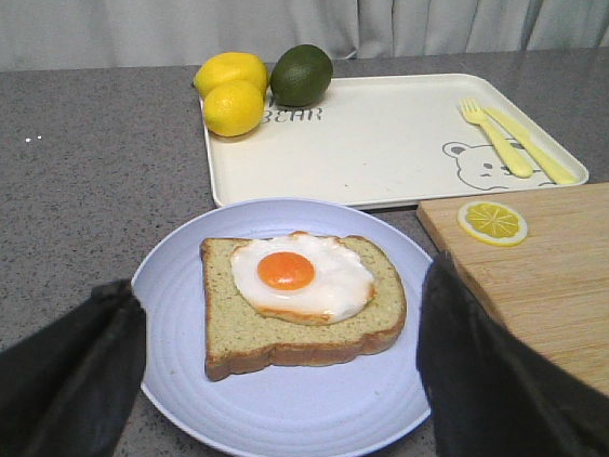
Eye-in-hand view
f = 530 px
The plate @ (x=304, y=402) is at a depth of 0.335 m.
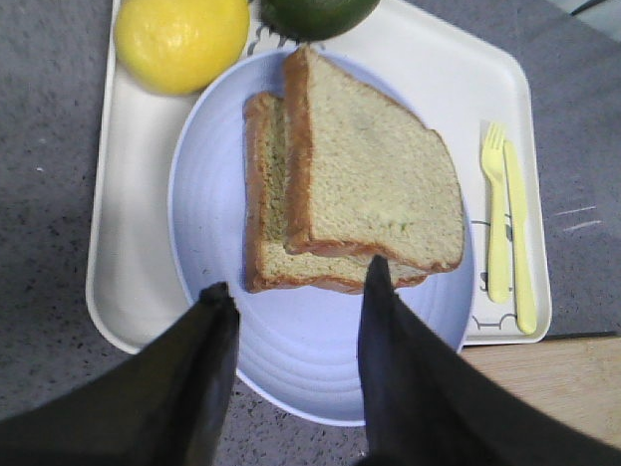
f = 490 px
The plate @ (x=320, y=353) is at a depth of 0.297 m.
